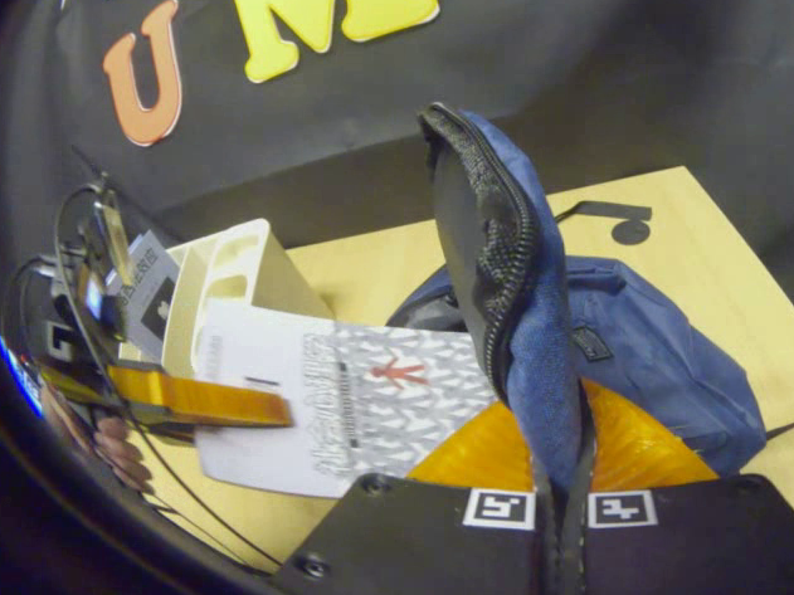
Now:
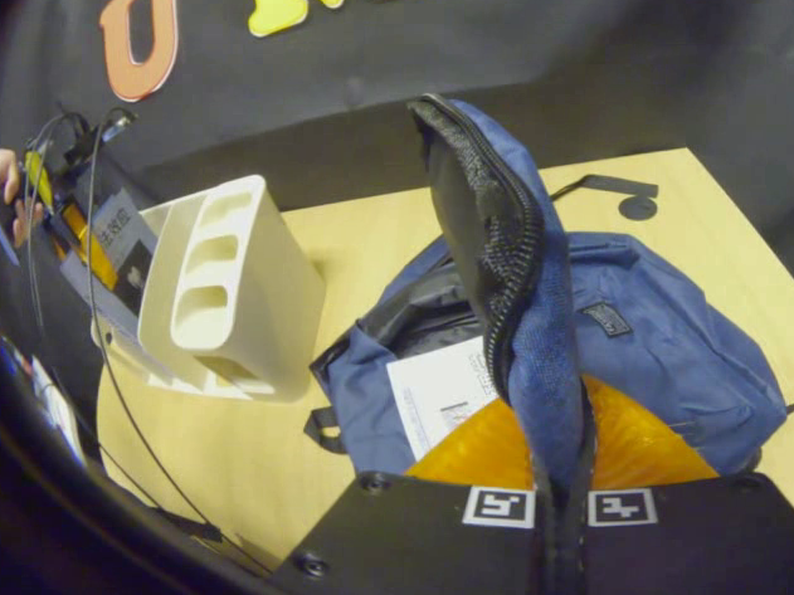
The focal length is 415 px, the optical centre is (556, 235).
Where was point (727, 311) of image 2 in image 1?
[714, 334]
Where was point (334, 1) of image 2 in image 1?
[321, 46]
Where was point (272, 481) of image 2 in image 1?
[284, 496]
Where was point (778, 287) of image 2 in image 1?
[772, 307]
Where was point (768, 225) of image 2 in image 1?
[768, 240]
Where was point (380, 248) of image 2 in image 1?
[385, 280]
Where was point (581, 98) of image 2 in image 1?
[570, 125]
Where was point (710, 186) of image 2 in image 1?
[705, 205]
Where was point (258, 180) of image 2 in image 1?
[263, 223]
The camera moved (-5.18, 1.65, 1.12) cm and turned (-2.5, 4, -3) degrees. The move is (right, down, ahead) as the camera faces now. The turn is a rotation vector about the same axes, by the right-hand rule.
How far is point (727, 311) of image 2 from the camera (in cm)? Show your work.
In image 1: (714, 334)
Lens distortion: too large to triangulate
Depth ≈ 44.1 cm
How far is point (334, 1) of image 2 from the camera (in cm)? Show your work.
In image 1: (321, 46)
Lens distortion: too large to triangulate
Depth ≈ 45.4 cm
